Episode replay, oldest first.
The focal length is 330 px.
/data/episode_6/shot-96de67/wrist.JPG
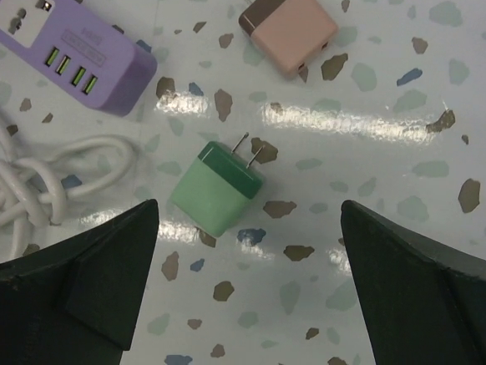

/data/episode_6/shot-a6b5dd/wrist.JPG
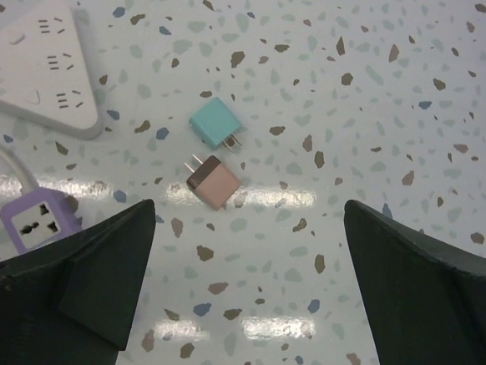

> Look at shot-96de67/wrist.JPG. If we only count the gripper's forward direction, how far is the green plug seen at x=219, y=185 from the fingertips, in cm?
3.6
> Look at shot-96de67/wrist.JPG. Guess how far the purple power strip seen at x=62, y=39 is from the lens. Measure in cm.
19.8
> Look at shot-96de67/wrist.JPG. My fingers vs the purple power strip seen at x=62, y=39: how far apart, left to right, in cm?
left: 11.5
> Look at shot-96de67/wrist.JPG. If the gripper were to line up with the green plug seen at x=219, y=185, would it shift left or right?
left
